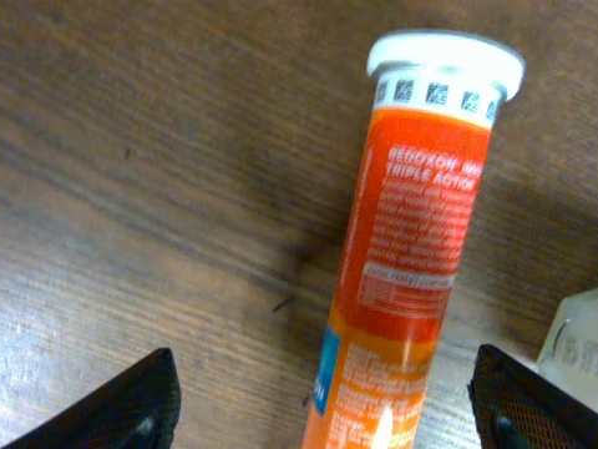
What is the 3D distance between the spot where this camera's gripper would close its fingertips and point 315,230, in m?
0.039

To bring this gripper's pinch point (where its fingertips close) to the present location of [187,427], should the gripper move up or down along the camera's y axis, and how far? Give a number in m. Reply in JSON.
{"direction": "down", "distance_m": 0.027}

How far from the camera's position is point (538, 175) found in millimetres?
113

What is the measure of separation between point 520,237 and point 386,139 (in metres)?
0.060

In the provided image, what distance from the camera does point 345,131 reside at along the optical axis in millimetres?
113

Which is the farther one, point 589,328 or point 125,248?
point 125,248

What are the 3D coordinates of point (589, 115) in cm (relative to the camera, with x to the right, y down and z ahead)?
(8.5, -3.2, 11.1)

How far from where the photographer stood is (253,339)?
0.394 feet

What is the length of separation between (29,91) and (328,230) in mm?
90

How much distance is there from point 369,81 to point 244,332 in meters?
0.080

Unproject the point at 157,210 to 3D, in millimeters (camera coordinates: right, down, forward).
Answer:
(-39, -4, 117)

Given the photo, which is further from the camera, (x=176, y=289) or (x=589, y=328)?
(x=176, y=289)

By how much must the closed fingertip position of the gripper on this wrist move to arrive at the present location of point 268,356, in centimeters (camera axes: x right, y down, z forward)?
(-1.5, 0.5, 2.5)

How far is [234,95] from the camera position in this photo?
0.372 ft

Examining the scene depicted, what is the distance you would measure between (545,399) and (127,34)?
0.421ft

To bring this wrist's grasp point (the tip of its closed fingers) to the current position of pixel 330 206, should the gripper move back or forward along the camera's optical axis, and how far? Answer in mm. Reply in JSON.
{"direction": "forward", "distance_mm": 20}

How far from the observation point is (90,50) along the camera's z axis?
11.3cm

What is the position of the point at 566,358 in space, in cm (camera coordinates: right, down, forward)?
(7.1, 3.6, 10.2)

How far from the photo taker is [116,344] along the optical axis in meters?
0.121

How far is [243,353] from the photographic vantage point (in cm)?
12.1

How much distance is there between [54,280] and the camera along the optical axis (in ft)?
0.392

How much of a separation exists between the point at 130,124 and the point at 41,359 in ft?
0.238

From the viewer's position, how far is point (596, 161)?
112 mm

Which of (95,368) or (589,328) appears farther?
(95,368)

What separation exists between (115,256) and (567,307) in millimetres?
130
